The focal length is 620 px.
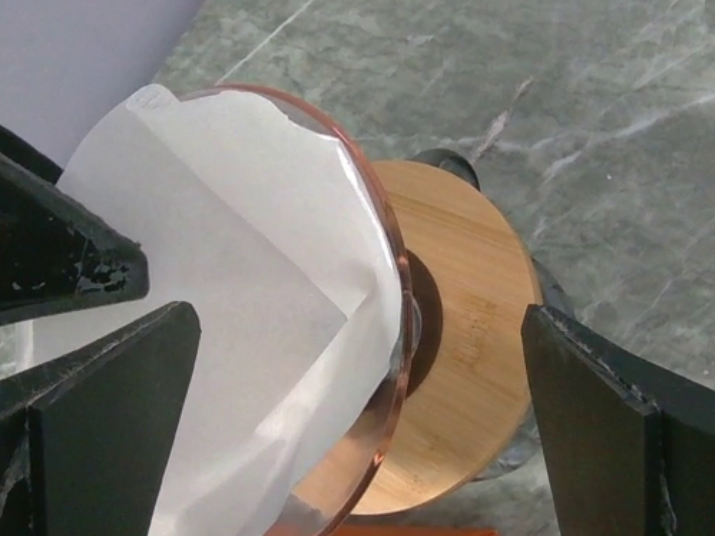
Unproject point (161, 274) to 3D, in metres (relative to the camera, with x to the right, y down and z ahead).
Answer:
(-0.048, 0.001, 0.155)

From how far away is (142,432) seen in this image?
12.0 cm

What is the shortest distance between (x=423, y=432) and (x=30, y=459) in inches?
5.06

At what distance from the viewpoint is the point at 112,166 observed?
0.16 metres

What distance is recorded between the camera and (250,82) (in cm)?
43.0

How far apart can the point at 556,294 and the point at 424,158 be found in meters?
0.11

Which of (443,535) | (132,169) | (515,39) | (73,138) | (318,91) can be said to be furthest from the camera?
(73,138)

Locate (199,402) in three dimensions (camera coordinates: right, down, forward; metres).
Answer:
(-0.036, 0.031, 0.147)

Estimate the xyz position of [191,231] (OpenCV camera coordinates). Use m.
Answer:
(-0.039, -0.009, 0.149)

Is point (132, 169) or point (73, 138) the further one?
point (73, 138)

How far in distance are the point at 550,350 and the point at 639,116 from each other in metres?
0.21

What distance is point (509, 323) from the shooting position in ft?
0.61

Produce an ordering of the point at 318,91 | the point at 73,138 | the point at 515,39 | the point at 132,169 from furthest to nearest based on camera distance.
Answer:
the point at 73,138, the point at 318,91, the point at 515,39, the point at 132,169

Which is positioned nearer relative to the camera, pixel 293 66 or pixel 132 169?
pixel 132 169

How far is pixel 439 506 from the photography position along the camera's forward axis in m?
0.29

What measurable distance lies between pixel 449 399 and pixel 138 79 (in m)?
0.42

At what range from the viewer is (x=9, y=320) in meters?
0.15

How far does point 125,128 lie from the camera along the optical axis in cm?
15.4

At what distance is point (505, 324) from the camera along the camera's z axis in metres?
0.19

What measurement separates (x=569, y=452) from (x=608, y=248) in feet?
0.63

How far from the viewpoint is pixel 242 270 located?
0.14 metres

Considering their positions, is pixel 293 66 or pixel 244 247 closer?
pixel 244 247

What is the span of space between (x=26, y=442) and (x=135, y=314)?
8.0 cm
